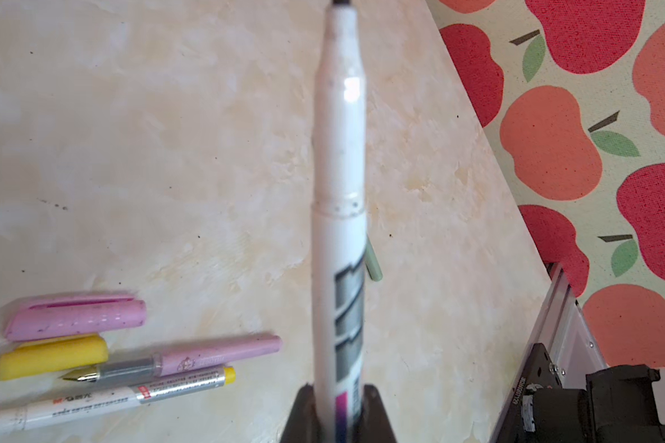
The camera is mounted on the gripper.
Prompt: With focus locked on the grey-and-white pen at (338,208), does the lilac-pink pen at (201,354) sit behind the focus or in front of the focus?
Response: behind the focus

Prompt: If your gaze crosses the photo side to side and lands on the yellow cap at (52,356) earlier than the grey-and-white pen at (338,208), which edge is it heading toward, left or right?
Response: right

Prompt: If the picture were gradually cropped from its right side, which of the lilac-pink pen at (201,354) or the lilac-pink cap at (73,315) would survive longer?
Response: the lilac-pink cap

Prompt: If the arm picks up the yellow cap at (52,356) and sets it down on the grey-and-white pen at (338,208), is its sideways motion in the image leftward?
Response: no

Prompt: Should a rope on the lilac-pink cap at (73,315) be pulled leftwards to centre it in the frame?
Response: no

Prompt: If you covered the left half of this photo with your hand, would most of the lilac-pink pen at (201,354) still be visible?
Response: no

